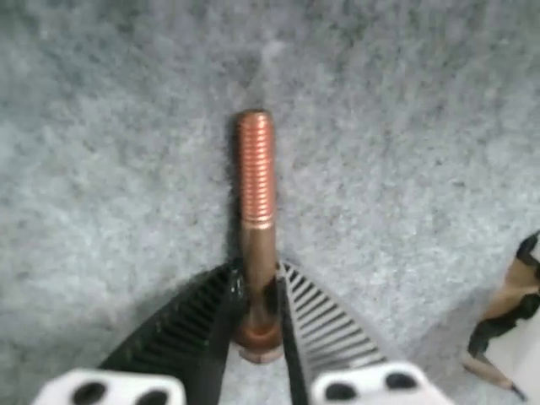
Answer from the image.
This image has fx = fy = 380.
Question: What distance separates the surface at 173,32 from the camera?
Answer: 8.3 centimetres

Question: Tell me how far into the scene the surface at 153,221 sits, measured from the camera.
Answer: 10.3 centimetres

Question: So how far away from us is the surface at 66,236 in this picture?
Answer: 9.9 centimetres

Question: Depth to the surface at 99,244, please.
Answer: 10.3 centimetres

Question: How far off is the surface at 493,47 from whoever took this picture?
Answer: 10.5 centimetres

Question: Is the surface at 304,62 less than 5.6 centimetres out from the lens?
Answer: no

